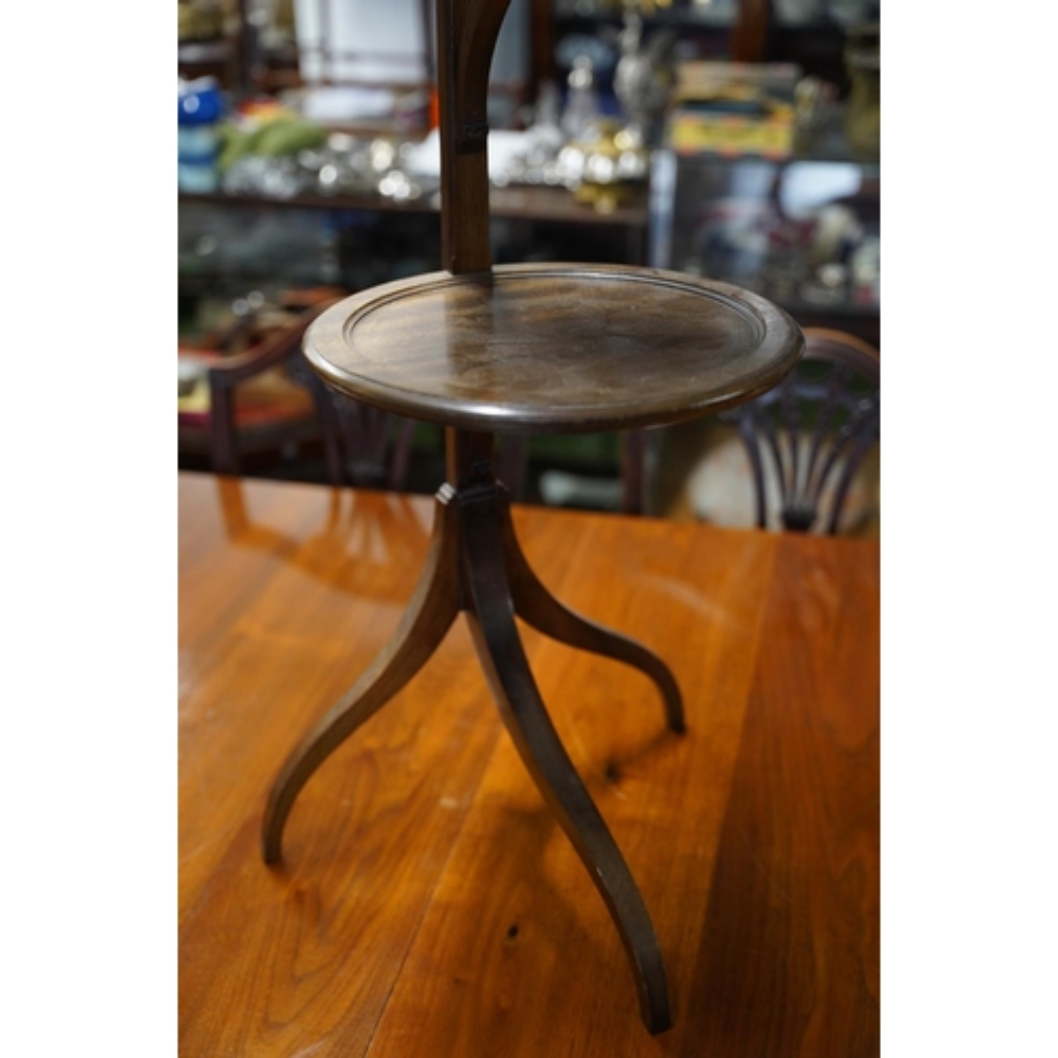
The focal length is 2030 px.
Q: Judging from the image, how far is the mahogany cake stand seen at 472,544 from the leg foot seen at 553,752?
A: Best guess: 111 mm.
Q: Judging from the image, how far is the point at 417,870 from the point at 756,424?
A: Best guess: 433 mm.
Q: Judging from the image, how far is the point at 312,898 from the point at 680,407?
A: Best guess: 326 mm.
